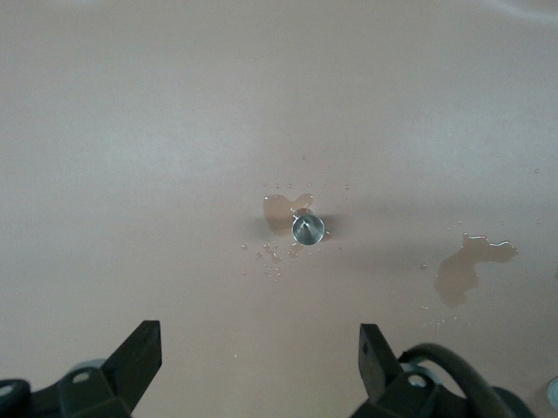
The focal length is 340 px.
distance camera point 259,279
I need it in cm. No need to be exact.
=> Approx. 64 cm.
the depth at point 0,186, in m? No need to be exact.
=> Approx. 0.63 m.
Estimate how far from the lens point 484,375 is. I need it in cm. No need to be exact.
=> Approx. 66 cm.
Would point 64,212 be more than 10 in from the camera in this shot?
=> Yes.
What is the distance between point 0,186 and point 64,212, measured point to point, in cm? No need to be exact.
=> Approx. 13 cm.
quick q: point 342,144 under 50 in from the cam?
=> Yes.
